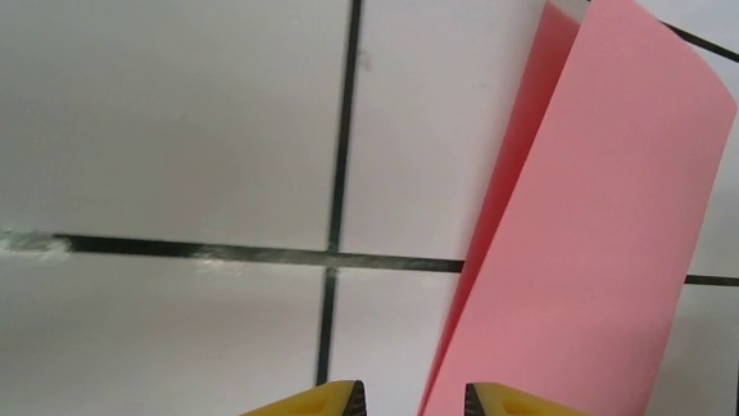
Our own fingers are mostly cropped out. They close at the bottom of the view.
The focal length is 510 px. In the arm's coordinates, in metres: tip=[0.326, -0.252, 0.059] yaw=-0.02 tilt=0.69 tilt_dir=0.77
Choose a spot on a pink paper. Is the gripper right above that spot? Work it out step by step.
Pink paper: at (566, 319)
Where the gripper would land: (322, 347)
Error right in the picture: about 0.089 m
Error up in the picture: about 0.000 m
Picture right, in the arm's axes = (cos(yaw), sin(yaw)) = (cos(-0.02), sin(-0.02)) = (1.000, -0.020)
Picture up, in the arm's axes = (-sin(yaw), cos(yaw)) = (0.020, 1.000)
Move = error right * picture right + error up * picture up = 0.089 * (1.000, -0.020) + 0.000 * (0.020, 1.000) = (0.089, -0.002) m
Target = tip + move = (0.326, -0.252) + (0.089, -0.002) = (0.415, -0.254) m
Length of the move = sqrt(0.089^2 + (-0.002)^2) = 0.089 m
Lined up (within 0.02 m)? 0.089 >= 0.02, so no
